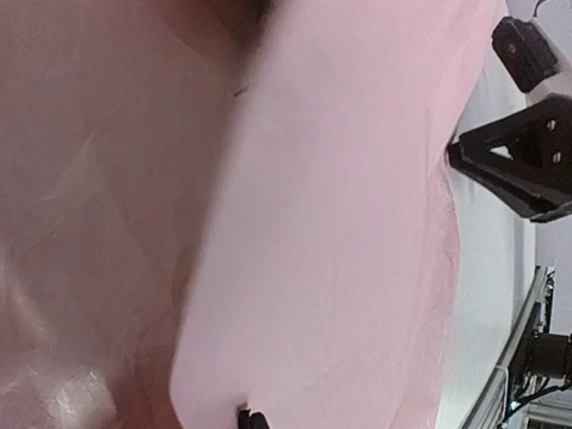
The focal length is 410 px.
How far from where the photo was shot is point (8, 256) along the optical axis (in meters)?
0.075

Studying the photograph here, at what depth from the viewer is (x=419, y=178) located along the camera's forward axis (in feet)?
0.721

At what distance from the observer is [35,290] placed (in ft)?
0.261

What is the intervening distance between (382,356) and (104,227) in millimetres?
156

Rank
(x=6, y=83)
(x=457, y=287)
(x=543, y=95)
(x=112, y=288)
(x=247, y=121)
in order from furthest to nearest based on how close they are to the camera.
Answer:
(x=457, y=287) → (x=543, y=95) → (x=247, y=121) → (x=112, y=288) → (x=6, y=83)

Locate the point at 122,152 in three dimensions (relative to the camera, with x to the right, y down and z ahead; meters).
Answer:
(-0.042, -0.016, 0.097)

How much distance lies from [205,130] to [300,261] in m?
0.059

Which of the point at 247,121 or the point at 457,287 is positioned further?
the point at 457,287

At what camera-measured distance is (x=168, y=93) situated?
0.107 meters

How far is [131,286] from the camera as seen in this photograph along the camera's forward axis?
0.328 ft

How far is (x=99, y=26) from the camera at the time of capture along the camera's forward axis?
9.1 cm

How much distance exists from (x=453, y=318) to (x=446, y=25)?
0.210m

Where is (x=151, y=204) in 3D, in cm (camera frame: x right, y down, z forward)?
(-3.6, -0.3, 10.4)

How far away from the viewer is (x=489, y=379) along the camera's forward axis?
405mm

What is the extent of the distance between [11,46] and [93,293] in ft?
0.211

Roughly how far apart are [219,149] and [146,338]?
5.9cm

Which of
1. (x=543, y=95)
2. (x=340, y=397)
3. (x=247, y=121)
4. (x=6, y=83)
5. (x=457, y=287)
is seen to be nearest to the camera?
(x=6, y=83)

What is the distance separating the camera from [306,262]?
14.9cm

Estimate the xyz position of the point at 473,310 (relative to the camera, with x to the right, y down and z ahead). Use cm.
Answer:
(16.6, 8.2, 32.6)

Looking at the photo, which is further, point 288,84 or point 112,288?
point 288,84

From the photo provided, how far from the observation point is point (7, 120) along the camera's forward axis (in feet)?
0.246

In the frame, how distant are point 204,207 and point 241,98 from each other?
1.50 inches

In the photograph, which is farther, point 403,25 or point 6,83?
point 403,25
